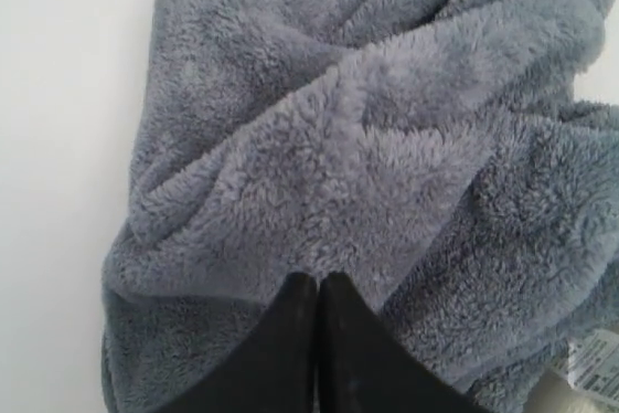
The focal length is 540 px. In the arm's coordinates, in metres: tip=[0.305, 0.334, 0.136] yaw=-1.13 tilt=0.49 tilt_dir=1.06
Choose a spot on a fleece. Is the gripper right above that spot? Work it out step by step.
Fleece: pixel (399, 134)
Going straight down, the gripper lands at: (368, 297)
Offset right in the image ≈ 0.014 m
Offset up in the image ≈ 0.050 m
Image right, in the arm's axes = (cos(yaw), sin(yaw)) = (cos(-1.13), sin(-1.13)) = (0.427, -0.904)
Image up, in the arm's axes = (-sin(yaw), cos(yaw)) = (0.904, 0.427)
Move = offset right * image right + offset up * image up = 0.014 * (0.427, -0.904) + 0.050 * (0.904, 0.427) = (0.051, 0.009) m
Target = tip + move = (0.305, 0.334) + (0.051, 0.009) = (0.356, 0.343) m
Length of the move = sqrt(0.051^2 + 0.009^2) = 0.052 m
Lined up (within 0.02 m)? 0.052 >= 0.02, so no
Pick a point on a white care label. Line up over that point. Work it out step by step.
White care label: pixel (614, 366)
Going straight down, the gripper lands at: (368, 297)
Offset right in the image ≈ 0.083 m
Offset up in the image ≈ -0.026 m
Image right, in the arm's axes = (cos(yaw), sin(yaw)) = (cos(-1.13), sin(-1.13)) = (0.427, -0.904)
Image up, in the arm's axes = (-sin(yaw), cos(yaw)) = (0.904, 0.427)
Move = offset right * image right + offset up * image up = 0.083 * (0.427, -0.904) + (-0.026) * (0.904, 0.427) = (0.012, -0.086) m
Target = tip + move = (0.305, 0.334) + (0.012, -0.086) = (0.317, 0.248) m
Length of the move = sqrt(0.012^2 + (-0.086)^2) = 0.087 m
Lined up before moving (within 0.02 m)? 0.087 >= 0.02, so no
